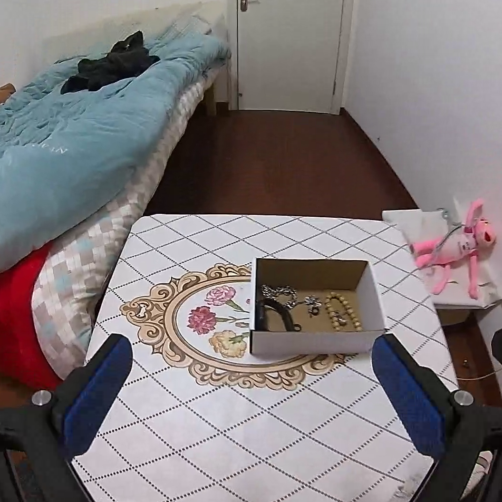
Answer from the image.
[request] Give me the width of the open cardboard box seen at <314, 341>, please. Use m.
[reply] 0.181 m
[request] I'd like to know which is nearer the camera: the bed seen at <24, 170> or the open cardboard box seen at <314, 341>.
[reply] the open cardboard box
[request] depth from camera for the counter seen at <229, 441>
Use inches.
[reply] 11.8 in
